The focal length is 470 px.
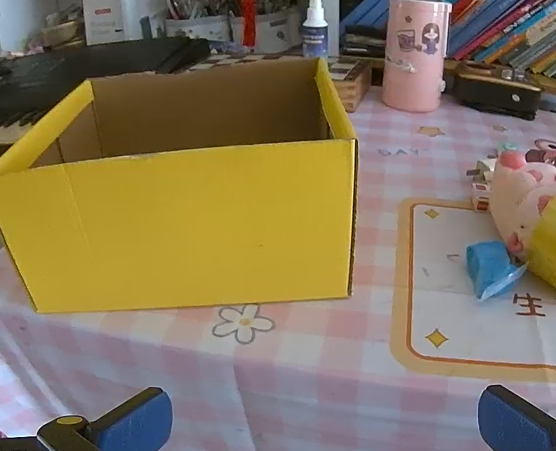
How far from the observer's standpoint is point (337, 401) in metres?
0.273

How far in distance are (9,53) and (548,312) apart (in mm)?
1187

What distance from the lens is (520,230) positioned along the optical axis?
1.031 feet

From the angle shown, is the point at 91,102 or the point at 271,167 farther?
the point at 91,102

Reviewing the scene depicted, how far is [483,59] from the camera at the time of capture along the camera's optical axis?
742 millimetres

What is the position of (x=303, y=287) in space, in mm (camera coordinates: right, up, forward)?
(16, -41, 312)

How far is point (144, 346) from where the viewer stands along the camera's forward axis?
0.300 m

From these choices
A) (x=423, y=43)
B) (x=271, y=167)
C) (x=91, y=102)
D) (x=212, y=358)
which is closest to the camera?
(x=271, y=167)

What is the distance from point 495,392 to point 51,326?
12.16 inches

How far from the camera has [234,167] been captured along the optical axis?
261 mm

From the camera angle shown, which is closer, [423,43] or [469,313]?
[469,313]

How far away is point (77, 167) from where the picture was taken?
258mm

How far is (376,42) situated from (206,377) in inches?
25.12

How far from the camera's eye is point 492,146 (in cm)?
53.3

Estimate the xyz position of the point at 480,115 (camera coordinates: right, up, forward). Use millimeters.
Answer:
(286, 165, 628)

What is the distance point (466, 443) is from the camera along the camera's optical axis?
262 mm

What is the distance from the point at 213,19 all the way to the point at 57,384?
75.8 cm

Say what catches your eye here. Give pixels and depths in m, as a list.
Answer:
- pink plush toy (518,192): 0.323 m
- small blue packet (490,267): 0.312 m
- open yellow cardboard box (184,212): 0.277 m
- black keyboard (6,106): 0.744 m
